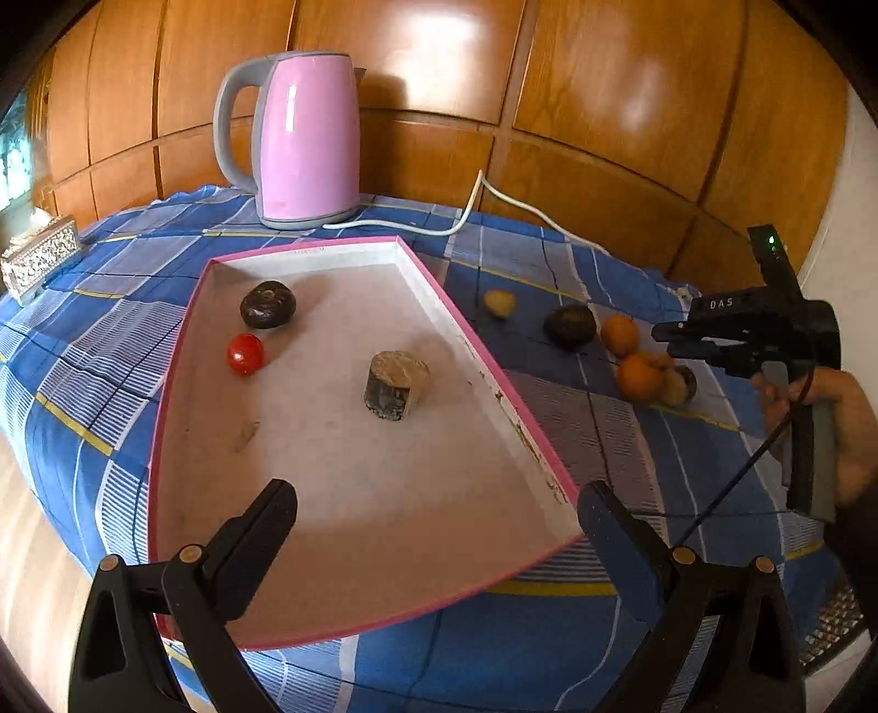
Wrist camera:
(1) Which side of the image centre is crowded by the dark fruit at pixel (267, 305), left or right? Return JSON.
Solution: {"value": "left"}
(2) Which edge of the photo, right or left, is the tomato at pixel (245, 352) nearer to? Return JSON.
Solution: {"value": "left"}
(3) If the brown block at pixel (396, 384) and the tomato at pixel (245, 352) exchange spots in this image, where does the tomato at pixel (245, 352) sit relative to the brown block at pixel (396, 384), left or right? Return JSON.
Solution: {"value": "right"}
